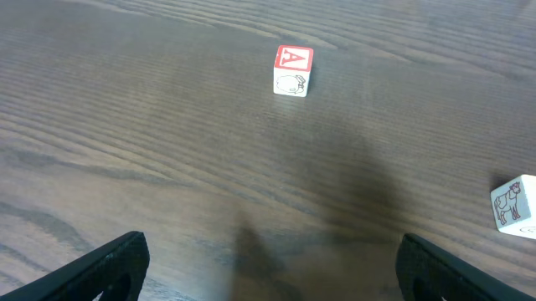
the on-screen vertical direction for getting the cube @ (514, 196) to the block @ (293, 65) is up
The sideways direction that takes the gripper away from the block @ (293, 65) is left.
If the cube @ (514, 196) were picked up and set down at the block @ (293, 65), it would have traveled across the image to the left.
